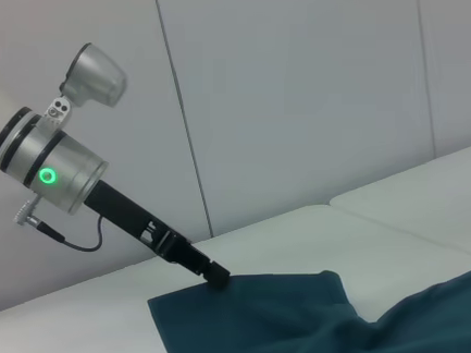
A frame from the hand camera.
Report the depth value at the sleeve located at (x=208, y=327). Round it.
25 in

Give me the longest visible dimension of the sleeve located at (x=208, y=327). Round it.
7 in

